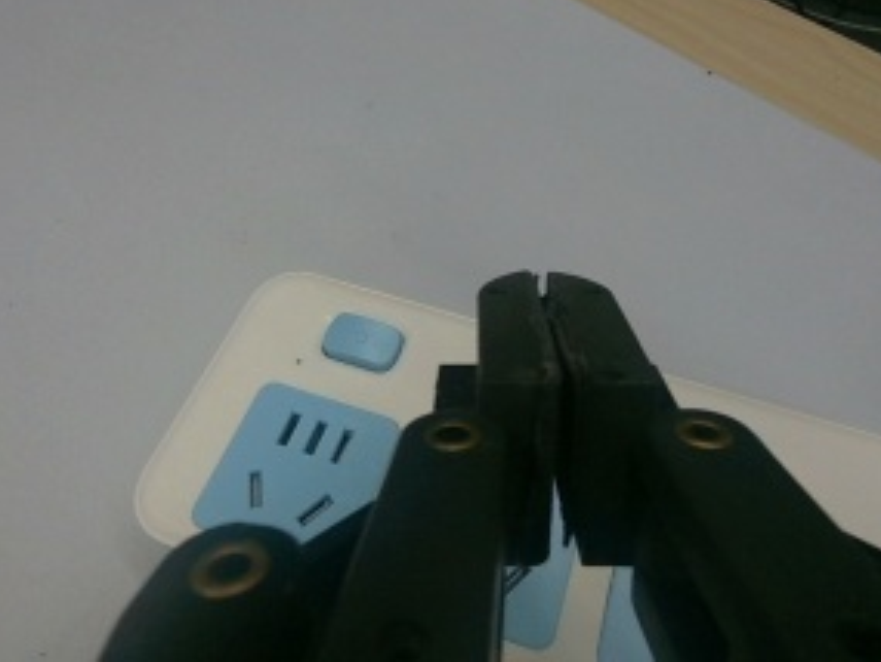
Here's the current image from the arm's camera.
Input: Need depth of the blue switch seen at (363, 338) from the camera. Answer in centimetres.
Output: About 15.8 cm.
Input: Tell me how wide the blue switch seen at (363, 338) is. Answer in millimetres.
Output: About 12 mm.
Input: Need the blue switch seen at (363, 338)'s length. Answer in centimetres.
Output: About 1.8 cm.
